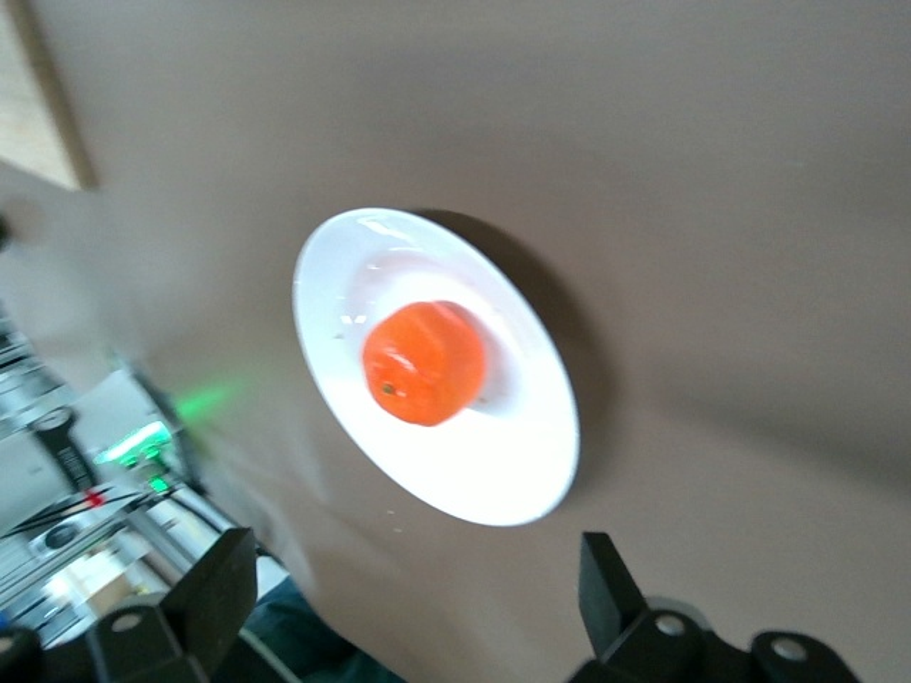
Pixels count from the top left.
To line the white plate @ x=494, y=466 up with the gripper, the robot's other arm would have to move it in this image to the left.
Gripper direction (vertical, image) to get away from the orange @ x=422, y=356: down.
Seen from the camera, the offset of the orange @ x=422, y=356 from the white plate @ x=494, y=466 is 1.7in left, 2.9in up and 2.3in back.
